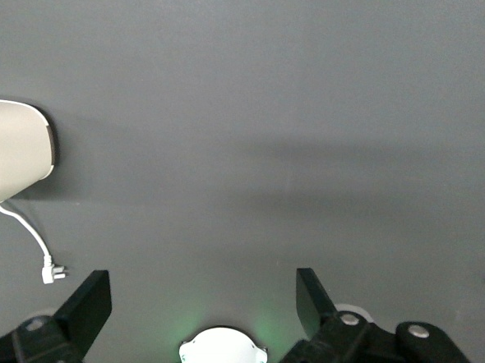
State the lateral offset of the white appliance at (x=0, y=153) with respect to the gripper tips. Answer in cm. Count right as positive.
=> -28.9
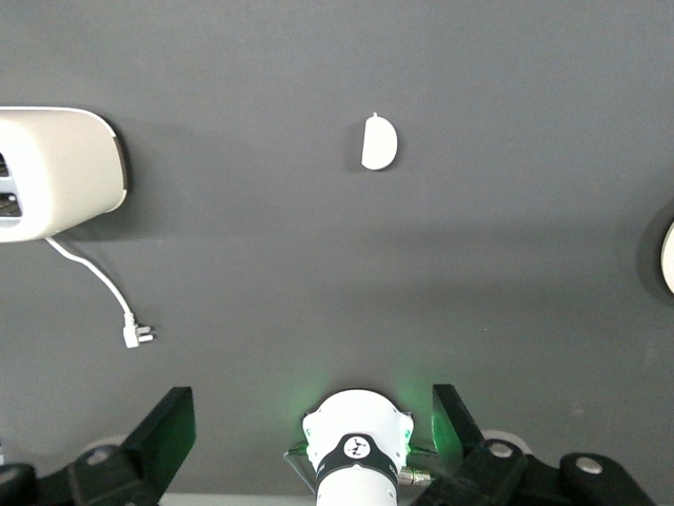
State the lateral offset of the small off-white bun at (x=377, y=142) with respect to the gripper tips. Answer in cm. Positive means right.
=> 5.6
